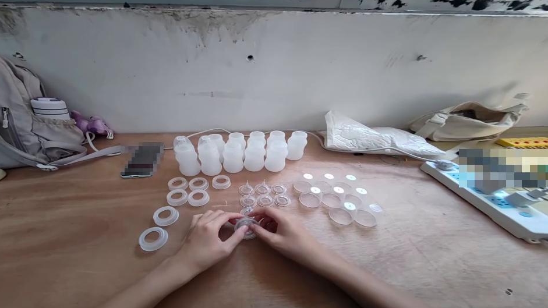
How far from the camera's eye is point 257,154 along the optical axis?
44.1 cm

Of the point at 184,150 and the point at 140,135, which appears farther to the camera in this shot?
the point at 140,135

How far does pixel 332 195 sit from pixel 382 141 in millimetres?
253

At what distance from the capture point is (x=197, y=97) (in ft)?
1.721

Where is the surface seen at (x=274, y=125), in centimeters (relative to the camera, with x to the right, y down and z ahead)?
(-0.2, -13.1, 65.3)

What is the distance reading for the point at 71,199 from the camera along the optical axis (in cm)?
33.9

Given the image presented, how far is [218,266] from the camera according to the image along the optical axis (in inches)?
11.30

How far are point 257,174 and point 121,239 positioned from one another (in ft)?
1.039

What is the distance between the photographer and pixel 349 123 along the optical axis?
1.895 ft

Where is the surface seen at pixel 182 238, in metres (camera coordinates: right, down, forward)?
(-0.161, 0.196, 0.309)

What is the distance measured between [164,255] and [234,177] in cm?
23.3

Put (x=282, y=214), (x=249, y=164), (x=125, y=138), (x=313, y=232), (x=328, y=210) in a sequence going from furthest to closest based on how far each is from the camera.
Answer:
(x=125, y=138) > (x=249, y=164) > (x=328, y=210) > (x=313, y=232) > (x=282, y=214)

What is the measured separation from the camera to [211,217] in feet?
0.984

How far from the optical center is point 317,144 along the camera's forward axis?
615 millimetres

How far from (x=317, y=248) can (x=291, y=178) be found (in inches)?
8.42

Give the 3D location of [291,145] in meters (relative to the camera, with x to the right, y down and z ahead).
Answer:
(0.044, -0.031, 0.501)

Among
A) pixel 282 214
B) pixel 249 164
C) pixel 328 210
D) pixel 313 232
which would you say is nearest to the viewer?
pixel 282 214

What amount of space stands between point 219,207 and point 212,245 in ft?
0.385

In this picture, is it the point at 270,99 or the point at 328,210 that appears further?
the point at 270,99

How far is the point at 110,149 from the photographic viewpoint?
459 millimetres

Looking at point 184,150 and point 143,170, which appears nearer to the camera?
point 184,150

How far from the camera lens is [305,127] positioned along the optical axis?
0.682 m

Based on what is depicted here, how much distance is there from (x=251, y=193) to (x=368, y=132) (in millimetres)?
390
